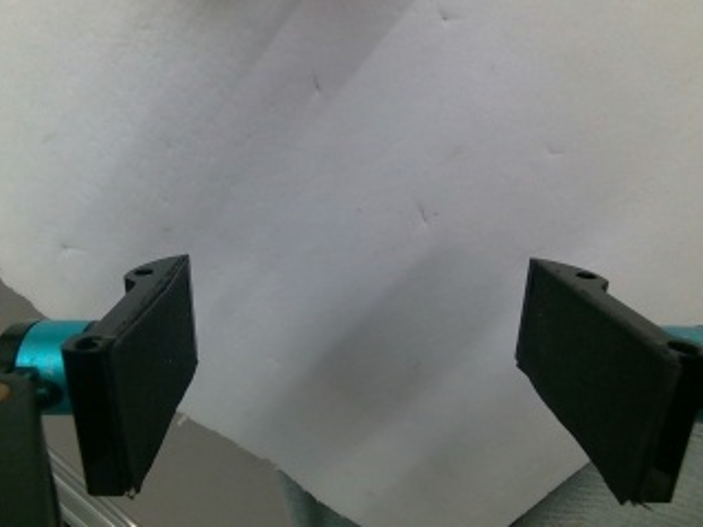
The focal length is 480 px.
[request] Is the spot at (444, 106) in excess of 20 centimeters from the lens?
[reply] no
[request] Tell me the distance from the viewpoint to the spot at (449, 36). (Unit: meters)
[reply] about 0.117 meters
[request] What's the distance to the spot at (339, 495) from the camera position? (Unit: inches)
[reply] about 5.6 inches
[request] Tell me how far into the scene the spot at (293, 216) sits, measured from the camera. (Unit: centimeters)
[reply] about 12.7 centimeters
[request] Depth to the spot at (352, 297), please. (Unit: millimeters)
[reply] about 130 millimeters
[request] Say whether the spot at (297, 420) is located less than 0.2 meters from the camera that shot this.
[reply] yes
